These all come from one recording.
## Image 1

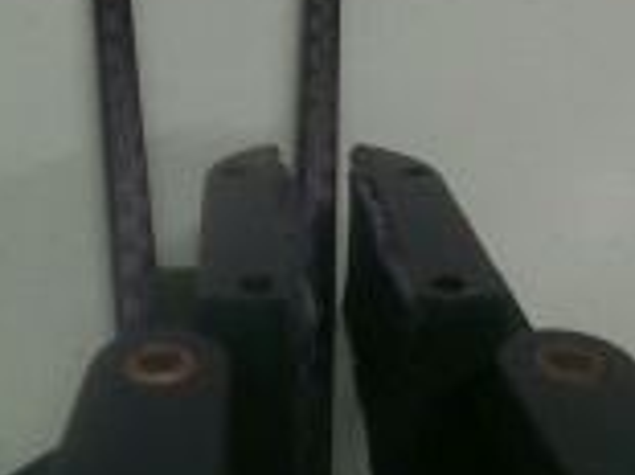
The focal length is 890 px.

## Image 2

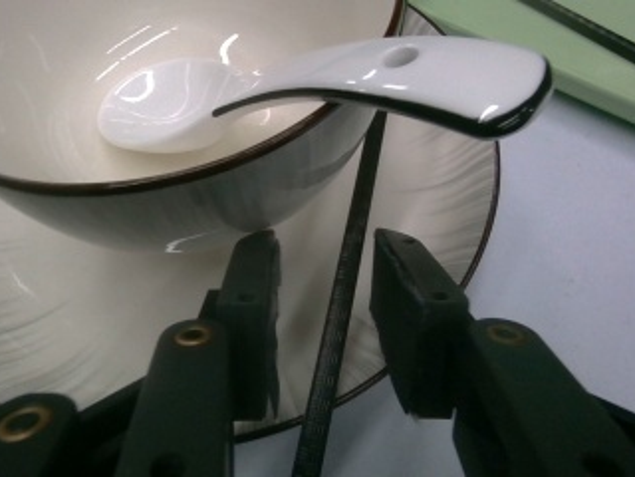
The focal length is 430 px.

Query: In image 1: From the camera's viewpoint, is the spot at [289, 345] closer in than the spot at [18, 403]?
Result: yes
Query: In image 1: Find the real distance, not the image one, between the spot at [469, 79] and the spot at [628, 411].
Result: ~7.6 centimeters
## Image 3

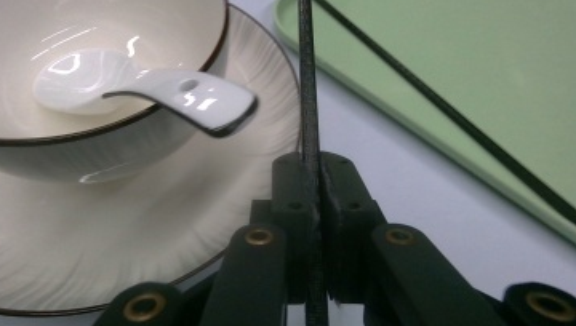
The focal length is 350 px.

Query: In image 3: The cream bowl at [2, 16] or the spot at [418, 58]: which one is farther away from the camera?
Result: the spot at [418, 58]
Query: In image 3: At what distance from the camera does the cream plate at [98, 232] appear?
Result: ~14.8 centimeters
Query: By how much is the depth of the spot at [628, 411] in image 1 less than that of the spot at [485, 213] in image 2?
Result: 5.3 centimeters
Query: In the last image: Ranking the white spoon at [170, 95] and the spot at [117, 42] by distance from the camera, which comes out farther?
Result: the spot at [117, 42]
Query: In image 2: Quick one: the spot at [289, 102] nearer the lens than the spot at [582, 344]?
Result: yes
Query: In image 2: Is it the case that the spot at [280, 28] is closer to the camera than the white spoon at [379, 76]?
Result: no
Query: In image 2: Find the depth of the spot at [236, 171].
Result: ~7.7 centimeters
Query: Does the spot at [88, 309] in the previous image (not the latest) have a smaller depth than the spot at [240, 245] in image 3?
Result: no
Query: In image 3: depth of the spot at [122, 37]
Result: ~16.6 centimeters
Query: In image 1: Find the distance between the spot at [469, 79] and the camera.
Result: ~13.4 centimeters
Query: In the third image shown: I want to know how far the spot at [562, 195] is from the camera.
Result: ~19.7 centimeters
